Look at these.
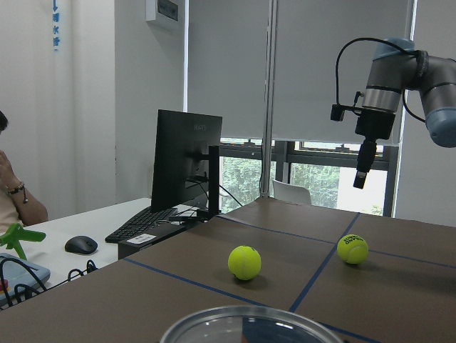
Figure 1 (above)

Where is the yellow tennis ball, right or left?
right

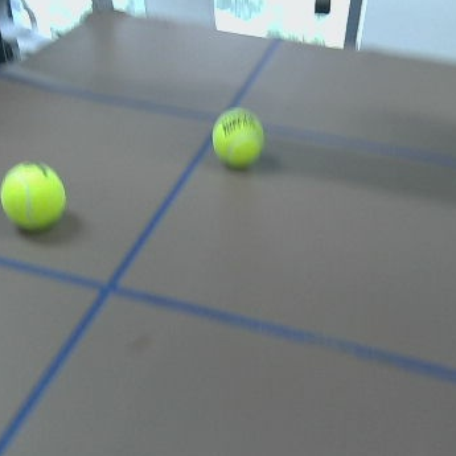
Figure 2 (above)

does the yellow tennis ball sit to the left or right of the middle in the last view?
left

